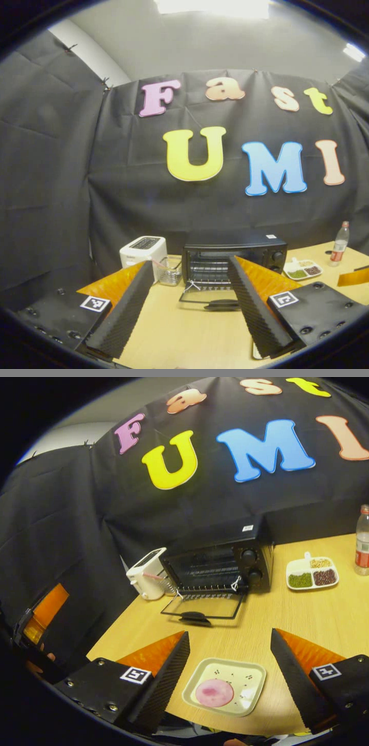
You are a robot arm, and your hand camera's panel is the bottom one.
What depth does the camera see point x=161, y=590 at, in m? That's 0.695 meters.
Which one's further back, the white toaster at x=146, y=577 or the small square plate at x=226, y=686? The white toaster is farther.
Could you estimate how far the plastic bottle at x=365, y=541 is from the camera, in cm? Approximately 20.3 centimeters.
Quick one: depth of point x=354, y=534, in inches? About 14.9 inches from the camera.
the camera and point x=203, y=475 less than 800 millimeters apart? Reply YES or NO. YES
